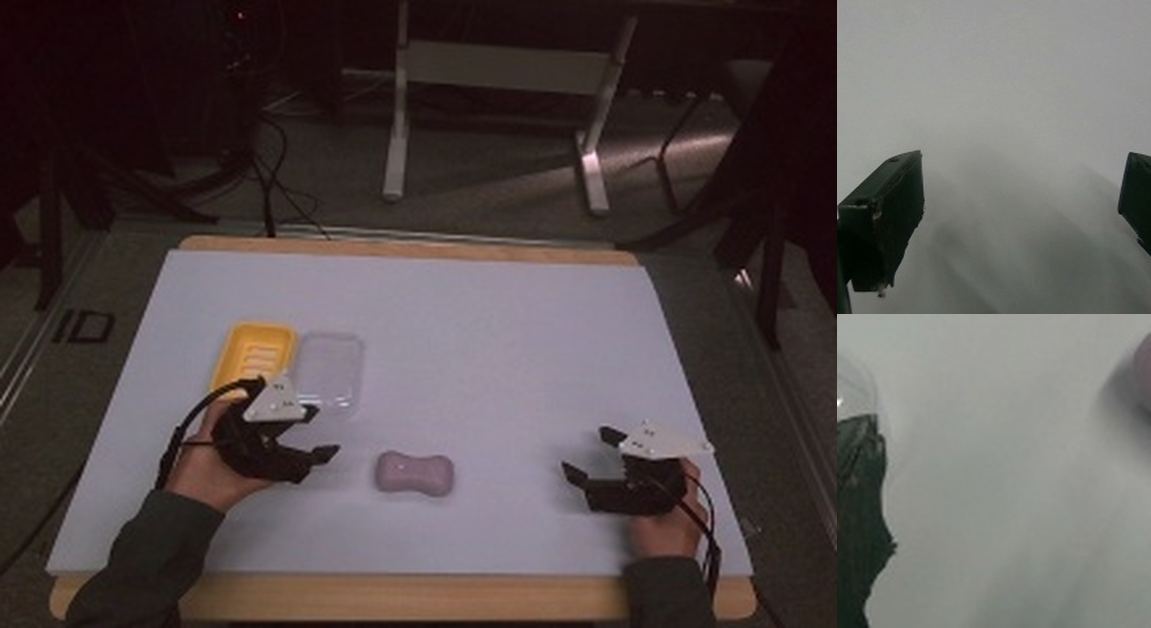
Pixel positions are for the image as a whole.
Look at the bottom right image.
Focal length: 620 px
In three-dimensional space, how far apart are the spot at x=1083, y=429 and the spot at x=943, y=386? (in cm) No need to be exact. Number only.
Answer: 5
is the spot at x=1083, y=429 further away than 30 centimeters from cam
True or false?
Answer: false
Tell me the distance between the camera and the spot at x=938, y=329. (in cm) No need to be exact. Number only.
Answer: 21
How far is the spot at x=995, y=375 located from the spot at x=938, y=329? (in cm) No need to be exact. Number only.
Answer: 3
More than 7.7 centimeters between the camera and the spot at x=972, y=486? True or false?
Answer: true
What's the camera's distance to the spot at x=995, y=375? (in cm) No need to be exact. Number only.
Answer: 20
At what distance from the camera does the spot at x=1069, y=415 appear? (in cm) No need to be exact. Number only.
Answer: 20
